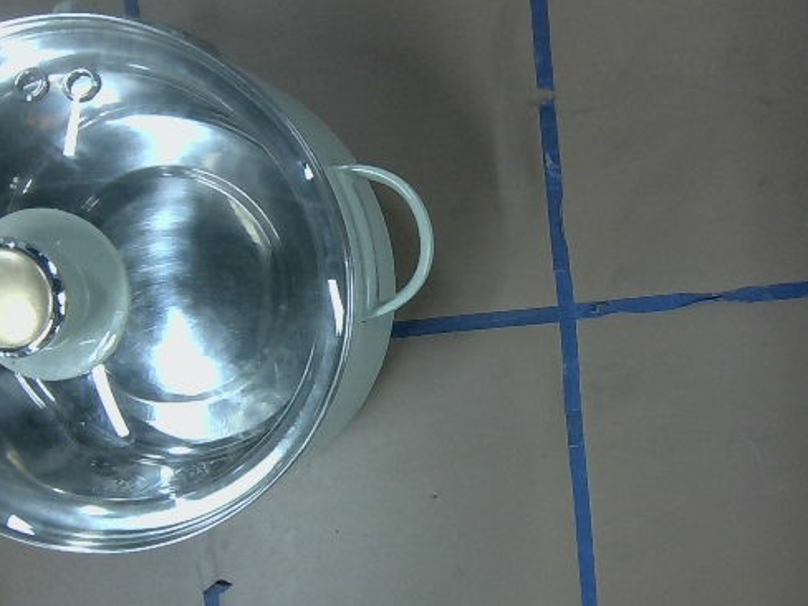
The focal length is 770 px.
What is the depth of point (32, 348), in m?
0.286
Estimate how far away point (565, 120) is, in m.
0.458
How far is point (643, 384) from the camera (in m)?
0.476
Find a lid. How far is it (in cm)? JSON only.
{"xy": [100, 120], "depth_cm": 38.7}
